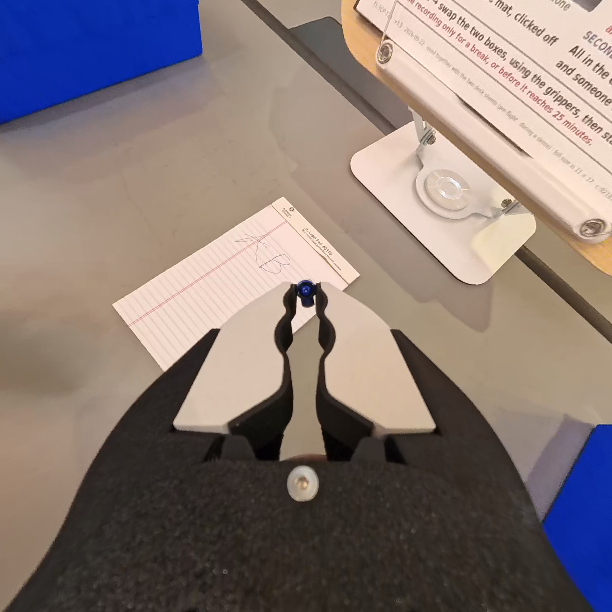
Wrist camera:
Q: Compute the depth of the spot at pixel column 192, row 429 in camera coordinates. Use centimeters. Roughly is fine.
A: 6 centimeters
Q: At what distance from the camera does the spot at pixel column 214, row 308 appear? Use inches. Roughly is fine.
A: 10 inches
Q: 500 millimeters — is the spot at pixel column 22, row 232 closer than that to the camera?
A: Yes
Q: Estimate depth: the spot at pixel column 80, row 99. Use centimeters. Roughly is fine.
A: 30 centimeters
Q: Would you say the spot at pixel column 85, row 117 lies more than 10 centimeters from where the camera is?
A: Yes
